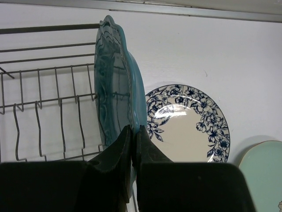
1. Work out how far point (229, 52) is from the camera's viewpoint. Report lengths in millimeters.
430 mm
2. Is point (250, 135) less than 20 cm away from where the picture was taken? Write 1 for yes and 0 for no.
0
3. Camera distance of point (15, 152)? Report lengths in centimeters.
30.9 cm
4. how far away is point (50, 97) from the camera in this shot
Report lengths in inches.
13.3 in
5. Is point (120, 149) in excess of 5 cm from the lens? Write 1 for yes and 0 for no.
1
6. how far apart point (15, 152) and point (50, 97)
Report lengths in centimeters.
11.5 cm
